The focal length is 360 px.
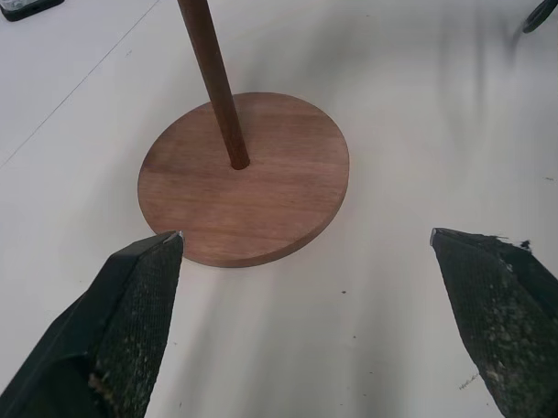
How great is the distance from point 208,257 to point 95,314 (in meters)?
0.146

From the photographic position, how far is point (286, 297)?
0.197m

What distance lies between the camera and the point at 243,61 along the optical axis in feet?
1.036

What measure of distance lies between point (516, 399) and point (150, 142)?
0.268 meters

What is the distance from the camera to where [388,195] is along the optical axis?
22.3 cm

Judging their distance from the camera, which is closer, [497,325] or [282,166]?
[497,325]

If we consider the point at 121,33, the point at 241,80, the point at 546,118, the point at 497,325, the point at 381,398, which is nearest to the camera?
the point at 497,325

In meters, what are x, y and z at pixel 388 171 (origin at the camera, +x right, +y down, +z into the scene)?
(0.070, -0.024, 0.232)

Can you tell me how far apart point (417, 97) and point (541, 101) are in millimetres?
82

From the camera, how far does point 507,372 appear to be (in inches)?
2.77

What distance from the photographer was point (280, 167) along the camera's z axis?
0.766 feet

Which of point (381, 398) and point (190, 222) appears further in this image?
point (190, 222)

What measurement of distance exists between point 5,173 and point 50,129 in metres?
0.050

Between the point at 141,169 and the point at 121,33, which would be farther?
the point at 121,33

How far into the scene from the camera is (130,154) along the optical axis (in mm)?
273

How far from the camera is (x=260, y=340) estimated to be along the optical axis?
18.6cm

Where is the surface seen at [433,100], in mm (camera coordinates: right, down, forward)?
(112, -79, 260)

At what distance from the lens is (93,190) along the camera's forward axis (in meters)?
0.258

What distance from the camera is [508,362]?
7.0 cm

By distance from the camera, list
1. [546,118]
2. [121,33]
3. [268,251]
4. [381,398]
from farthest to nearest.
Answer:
[121,33] > [546,118] > [268,251] > [381,398]

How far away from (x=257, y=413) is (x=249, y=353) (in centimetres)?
2.8

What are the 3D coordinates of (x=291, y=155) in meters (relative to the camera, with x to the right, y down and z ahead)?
(0.008, -0.035, 0.237)

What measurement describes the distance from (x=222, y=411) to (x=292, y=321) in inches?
2.12
